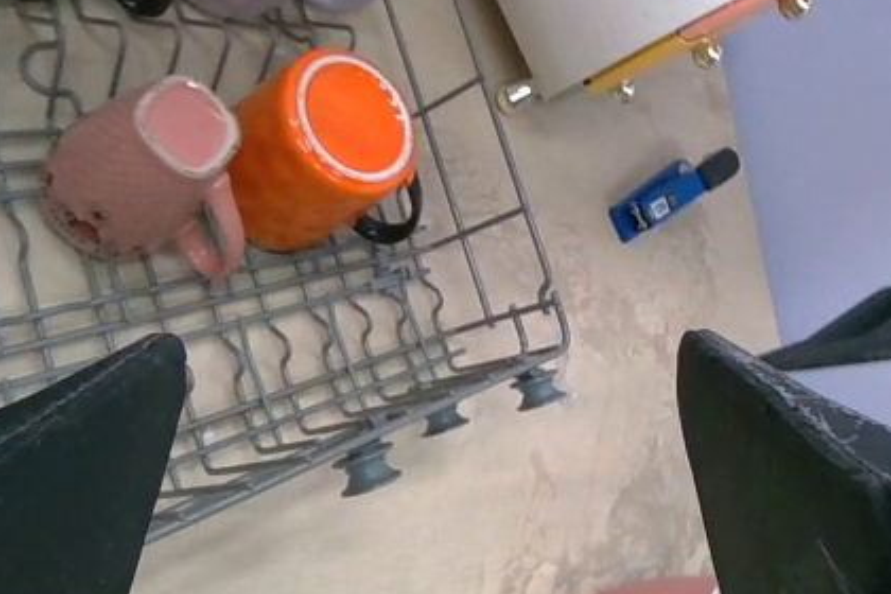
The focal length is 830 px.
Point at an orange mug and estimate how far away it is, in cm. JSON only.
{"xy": [325, 149], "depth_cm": 39.4}
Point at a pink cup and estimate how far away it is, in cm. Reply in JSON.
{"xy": [132, 183], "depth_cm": 34.4}
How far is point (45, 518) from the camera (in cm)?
9.9
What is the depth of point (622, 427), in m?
0.640
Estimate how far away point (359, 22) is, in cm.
56.9
